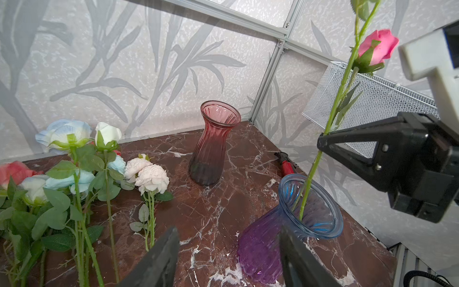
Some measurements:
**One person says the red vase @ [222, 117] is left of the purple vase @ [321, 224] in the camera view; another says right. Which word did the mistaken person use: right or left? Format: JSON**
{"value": "right"}

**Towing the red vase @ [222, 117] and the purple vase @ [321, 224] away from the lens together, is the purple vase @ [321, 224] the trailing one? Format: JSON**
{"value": "yes"}

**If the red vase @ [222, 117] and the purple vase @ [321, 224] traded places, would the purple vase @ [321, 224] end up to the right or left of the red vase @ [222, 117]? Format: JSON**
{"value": "left"}

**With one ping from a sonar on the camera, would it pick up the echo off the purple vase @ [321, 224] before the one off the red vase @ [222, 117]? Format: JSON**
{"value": "yes"}

